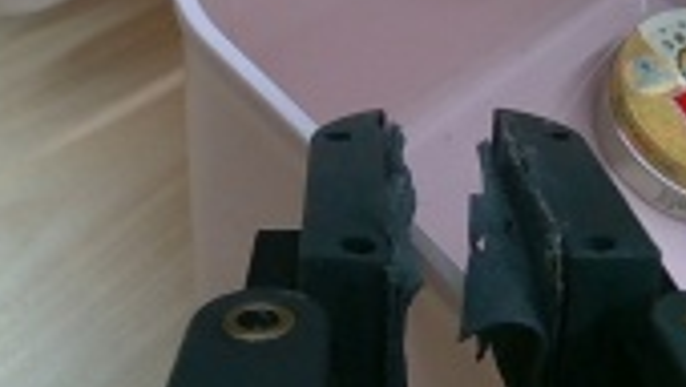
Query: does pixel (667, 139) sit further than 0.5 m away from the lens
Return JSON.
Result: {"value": false}
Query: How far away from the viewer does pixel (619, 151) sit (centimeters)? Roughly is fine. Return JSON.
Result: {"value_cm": 26}
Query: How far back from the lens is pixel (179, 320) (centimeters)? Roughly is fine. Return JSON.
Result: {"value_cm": 23}
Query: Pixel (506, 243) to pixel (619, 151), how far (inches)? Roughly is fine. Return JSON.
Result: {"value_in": 7}
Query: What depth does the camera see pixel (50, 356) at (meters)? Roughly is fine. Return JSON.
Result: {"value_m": 0.22}
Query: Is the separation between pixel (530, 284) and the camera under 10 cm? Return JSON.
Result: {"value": true}
